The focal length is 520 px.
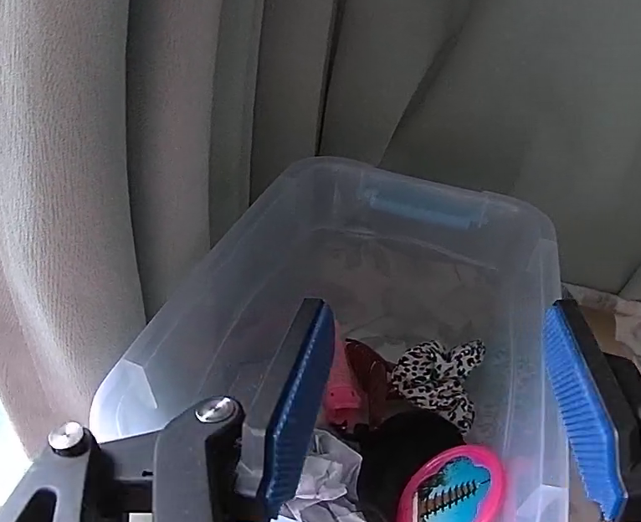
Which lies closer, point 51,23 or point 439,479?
point 51,23

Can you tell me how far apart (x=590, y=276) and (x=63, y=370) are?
515 millimetres

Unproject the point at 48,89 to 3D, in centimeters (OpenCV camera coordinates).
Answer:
(-11.2, -6.1, 17.7)

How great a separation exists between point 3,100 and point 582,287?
1.840ft

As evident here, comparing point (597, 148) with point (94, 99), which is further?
point (597, 148)

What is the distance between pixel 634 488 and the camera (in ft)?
0.198

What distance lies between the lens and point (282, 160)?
517 millimetres

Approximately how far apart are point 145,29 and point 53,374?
0.188 m

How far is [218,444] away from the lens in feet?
0.258

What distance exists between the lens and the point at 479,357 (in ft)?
1.262

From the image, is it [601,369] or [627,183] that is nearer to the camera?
[601,369]

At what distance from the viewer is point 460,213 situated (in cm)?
39.8

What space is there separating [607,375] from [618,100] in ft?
1.325

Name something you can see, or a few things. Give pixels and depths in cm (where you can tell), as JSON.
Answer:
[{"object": "leopard-print fabric scrunchie", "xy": [443, 370], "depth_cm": 37.9}, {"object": "pink hair clip", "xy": [342, 387]}, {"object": "crumpled white paper ball", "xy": [321, 484], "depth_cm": 27.8}]

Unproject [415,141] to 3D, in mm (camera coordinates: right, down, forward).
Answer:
(95, -120, 502)

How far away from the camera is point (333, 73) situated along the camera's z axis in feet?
1.575

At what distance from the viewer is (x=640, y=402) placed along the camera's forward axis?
0.072 meters

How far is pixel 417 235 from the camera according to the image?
42.3 cm
